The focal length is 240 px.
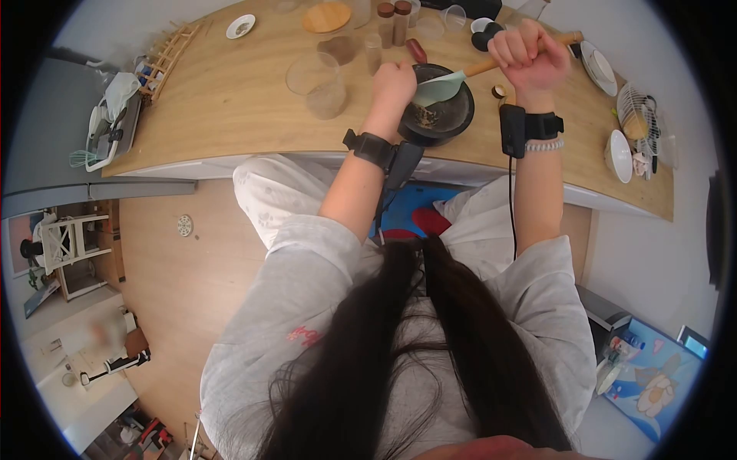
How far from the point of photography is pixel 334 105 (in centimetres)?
39.1

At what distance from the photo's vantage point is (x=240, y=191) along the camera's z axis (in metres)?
0.433

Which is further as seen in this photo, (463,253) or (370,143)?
(463,253)

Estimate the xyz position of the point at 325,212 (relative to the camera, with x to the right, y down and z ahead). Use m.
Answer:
(-0.051, -0.025, 0.313)

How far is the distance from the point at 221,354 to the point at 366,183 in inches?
10.25

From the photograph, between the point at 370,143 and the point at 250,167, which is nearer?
the point at 370,143

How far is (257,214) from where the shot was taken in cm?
42.8

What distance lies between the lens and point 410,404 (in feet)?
0.504

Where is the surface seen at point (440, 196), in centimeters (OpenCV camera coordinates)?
(35.5, -16.2, 105.1)

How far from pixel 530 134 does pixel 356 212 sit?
0.846 feet

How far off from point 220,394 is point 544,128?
437 mm

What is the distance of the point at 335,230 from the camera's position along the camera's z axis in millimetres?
299

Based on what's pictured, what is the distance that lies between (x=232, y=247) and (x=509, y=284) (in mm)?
1687

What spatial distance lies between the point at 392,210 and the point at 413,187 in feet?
0.449

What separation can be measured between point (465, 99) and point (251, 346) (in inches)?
17.35

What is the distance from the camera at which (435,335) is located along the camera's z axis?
245mm

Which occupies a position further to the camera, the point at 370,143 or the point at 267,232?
the point at 267,232

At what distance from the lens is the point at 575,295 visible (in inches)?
7.57

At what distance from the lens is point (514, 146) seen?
0.786 ft

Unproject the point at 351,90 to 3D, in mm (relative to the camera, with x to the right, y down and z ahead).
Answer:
(-25, -275, 403)

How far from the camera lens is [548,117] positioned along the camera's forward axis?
0.204m
